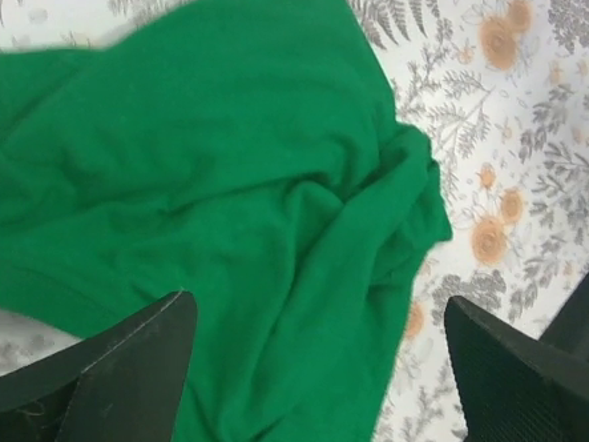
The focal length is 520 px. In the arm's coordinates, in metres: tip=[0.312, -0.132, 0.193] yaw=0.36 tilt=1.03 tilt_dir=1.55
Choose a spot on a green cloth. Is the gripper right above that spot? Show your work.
Green cloth: pixel (222, 157)
Going straight down, the gripper lands at: (177, 286)
Offset right in the picture ~ 0.018 m
Offset up in the picture ~ 0.065 m
Picture right, in the arm's axes = (cos(yaw), sin(yaw)) = (cos(0.36), sin(0.36)) = (0.936, 0.352)
Picture up, in the arm's axes = (-sin(yaw), cos(yaw)) = (-0.352, 0.936)
Move = offset right * picture right + offset up * picture up = 0.018 * (0.936, 0.352) + 0.065 * (-0.352, 0.936) = (-0.006, 0.067) m
Goal = tip + move = (0.312, -0.132) + (-0.006, 0.067) = (0.306, -0.065) m
Distance to move = sqrt((-0.006)**2 + 0.067**2) = 0.067 m
Lined up (within 0.02 m)? 0.067 >= 0.02, so no
